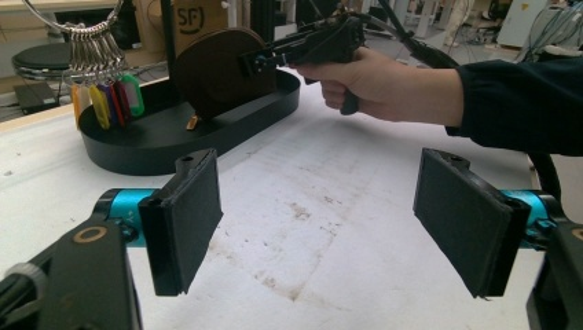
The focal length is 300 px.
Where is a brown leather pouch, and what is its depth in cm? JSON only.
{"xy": [215, 87], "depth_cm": 33.0}
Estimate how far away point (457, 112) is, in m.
0.32
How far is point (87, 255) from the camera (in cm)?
5.9
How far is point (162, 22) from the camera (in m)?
0.35
